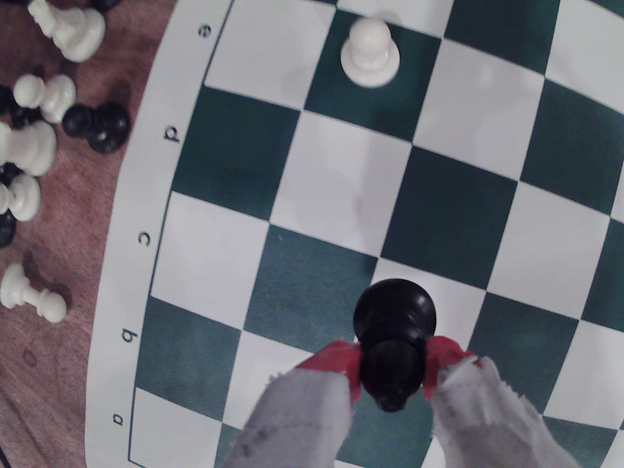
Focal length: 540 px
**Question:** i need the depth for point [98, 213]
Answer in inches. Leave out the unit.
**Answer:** 7.2

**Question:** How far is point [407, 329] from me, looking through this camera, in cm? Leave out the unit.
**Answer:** 11.5

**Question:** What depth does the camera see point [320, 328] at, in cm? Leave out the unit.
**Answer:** 17.6

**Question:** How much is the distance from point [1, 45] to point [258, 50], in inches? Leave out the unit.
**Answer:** 5.2

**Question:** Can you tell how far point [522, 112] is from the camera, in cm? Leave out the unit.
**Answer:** 16.2

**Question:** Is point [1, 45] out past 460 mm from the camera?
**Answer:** No

